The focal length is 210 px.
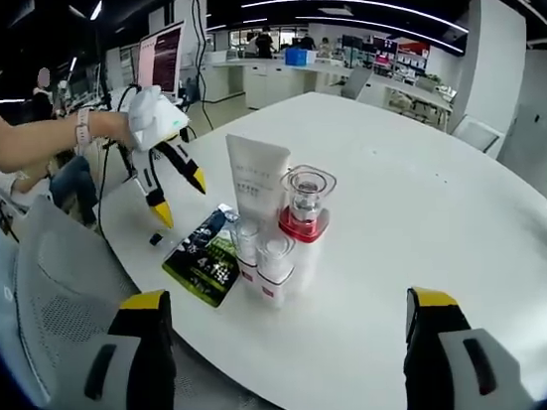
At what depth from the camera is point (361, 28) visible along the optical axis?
3368mm

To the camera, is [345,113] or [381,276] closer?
[381,276]

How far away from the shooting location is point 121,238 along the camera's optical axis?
12.25 inches

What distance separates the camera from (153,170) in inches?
10.42

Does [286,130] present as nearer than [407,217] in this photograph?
No

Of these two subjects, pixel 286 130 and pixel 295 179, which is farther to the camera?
pixel 286 130

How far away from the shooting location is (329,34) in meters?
3.912

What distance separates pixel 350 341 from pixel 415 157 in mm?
561

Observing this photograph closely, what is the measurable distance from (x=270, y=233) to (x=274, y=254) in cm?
2.0

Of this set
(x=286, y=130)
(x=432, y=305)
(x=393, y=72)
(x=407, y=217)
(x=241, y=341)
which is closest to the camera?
(x=432, y=305)

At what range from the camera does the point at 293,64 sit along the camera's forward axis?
90.55 inches

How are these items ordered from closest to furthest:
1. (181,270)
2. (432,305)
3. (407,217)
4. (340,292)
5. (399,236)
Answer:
(432,305) < (340,292) < (181,270) < (399,236) < (407,217)

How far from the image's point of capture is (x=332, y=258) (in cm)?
28.6

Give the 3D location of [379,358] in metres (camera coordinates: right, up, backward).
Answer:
(0.119, -0.183, -0.172)

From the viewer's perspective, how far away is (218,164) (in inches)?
18.94

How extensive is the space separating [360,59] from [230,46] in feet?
10.771

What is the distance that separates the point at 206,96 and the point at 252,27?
112.70 inches

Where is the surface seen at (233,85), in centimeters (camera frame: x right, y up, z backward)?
(-78.1, 222.2, -342.9)

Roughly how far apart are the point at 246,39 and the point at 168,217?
18.503ft

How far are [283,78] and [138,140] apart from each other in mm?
2684

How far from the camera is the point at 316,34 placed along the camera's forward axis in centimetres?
404.9

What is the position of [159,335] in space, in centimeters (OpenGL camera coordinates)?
(-4.8, -5.3, -6.4)

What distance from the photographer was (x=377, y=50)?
3268 mm
